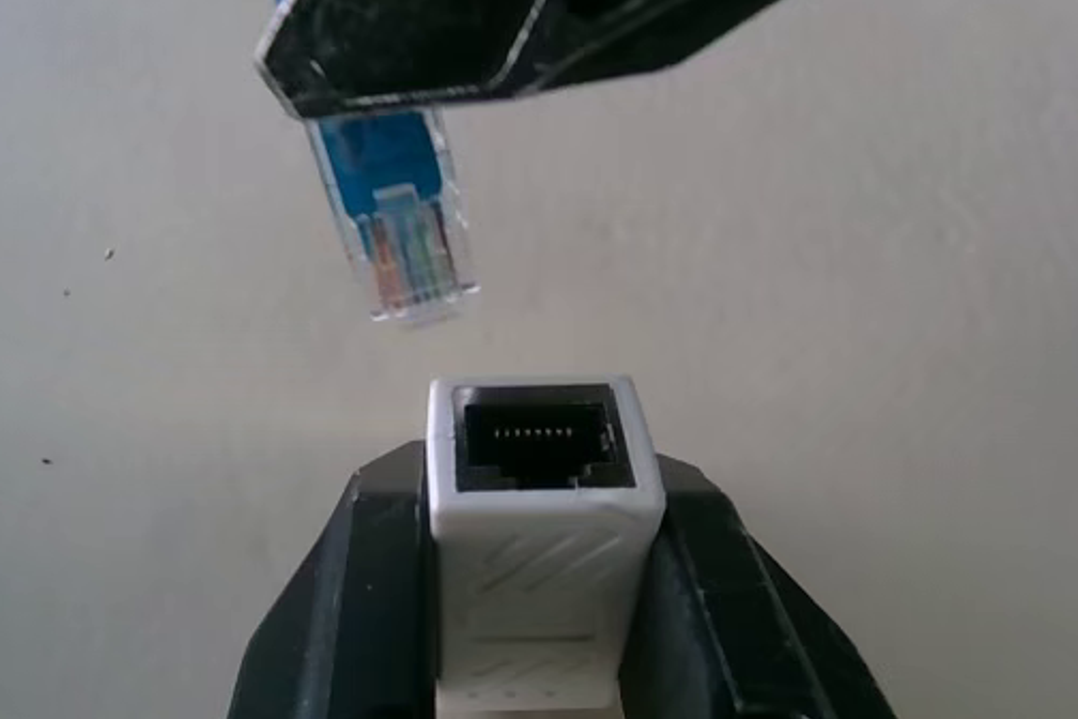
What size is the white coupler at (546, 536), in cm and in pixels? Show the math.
Actual size ≈ 3.5 cm
Opposite edges: (544, 381), (550, 708)
Apparent size = √((550 - 544)² + (708 - 381)²) = 327 px
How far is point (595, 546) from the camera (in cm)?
7.5
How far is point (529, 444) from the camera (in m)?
0.082
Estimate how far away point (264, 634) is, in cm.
6.6
